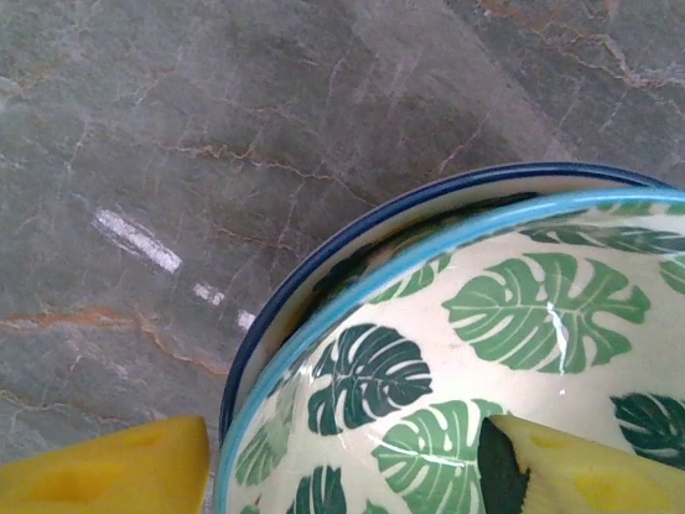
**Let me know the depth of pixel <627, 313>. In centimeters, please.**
11.9 centimeters

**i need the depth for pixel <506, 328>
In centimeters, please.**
12.9 centimeters

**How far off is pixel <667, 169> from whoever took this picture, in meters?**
0.145 meters

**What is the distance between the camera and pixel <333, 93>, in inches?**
5.0 inches

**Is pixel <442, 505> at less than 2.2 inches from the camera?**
No

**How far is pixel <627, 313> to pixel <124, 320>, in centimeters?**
13.9 centimeters

